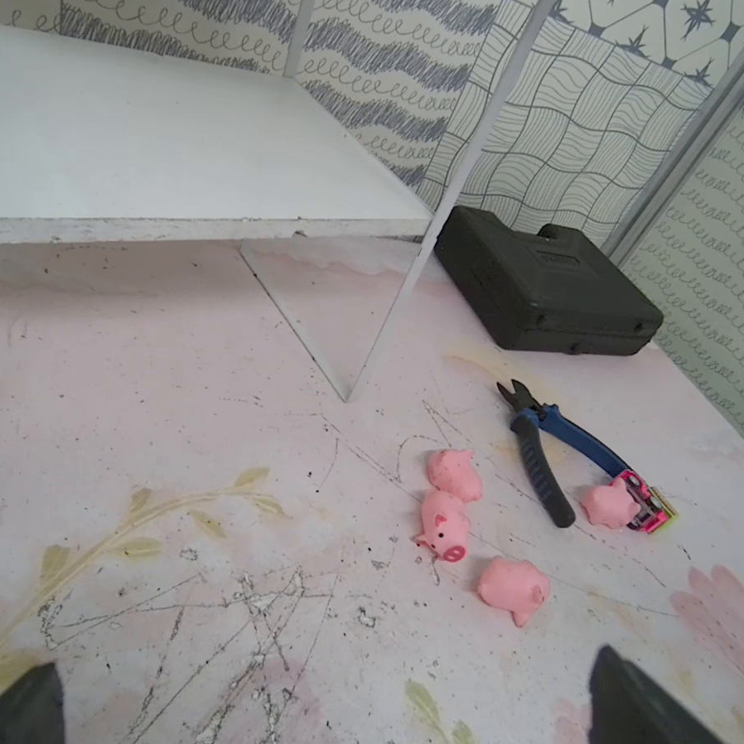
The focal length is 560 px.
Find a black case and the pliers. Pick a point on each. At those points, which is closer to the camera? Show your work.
Black case: at (543, 285), depth ≈ 60.6 cm
Pliers: at (537, 417), depth ≈ 52.2 cm
Comparison: 52.2 < 60.6
Closer: pliers
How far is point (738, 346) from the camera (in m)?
0.753
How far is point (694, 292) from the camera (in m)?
0.808
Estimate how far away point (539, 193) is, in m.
0.784
